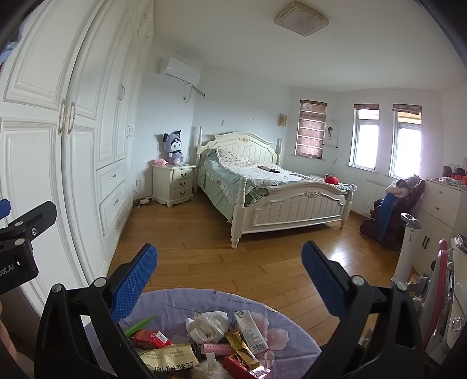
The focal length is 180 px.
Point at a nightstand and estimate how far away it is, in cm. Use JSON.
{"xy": [172, 180], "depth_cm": 250.1}
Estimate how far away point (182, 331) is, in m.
0.308
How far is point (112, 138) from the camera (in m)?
1.170
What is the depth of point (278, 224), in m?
1.845
